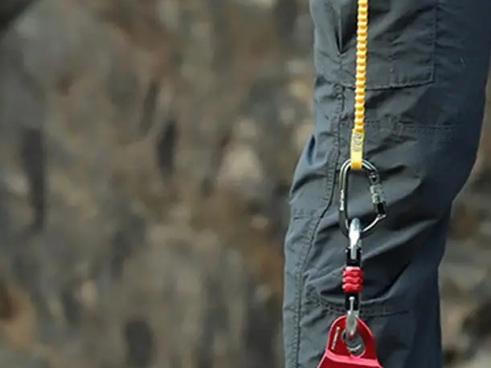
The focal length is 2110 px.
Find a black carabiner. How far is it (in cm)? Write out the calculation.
Location: (371, 193)
Edges: (362, 236), (363, 159)
Size in the image = √((363 − 362)² + (236 − 159)²) = 77 px
Physical size ≈ 9.8 cm
Depth = focal length × physical size ÷ size in the image = 2110 × 9.8 ÷ 77 = 268.5 cm
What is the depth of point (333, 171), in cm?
271.0
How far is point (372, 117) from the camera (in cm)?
268.8
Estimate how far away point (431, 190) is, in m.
2.671
